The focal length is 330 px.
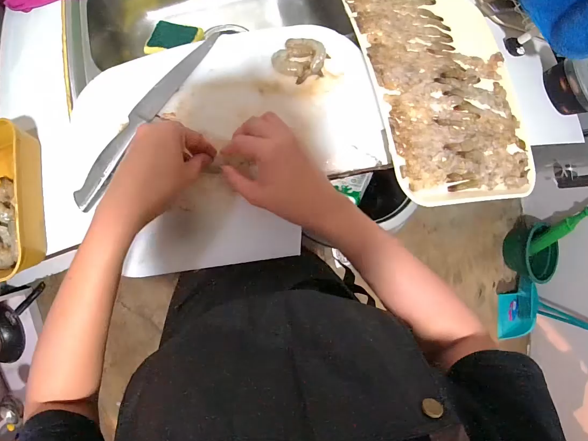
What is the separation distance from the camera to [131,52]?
0.51 metres

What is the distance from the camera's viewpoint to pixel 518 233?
148.4 cm

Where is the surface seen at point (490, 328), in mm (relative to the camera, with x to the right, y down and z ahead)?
(1041, 487, 1417)

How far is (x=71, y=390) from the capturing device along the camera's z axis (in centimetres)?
21.6

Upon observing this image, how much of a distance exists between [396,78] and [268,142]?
22.1 cm

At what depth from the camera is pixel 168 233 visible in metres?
0.34

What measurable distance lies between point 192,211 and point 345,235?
162 mm

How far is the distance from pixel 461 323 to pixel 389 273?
3.80 inches

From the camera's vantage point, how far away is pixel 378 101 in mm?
382

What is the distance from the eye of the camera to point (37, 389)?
0.632ft

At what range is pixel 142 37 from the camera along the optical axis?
1.685ft

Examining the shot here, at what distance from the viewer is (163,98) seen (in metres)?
0.34

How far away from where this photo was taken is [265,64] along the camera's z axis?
370 mm

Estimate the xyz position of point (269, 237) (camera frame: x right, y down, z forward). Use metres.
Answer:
(-0.026, 0.018, 0.353)

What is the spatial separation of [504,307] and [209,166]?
1696 millimetres

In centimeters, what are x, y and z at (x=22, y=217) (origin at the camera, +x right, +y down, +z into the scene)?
(-29.4, -1.8, 27.5)

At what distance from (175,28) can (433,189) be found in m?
0.52

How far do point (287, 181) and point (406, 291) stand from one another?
0.15 metres
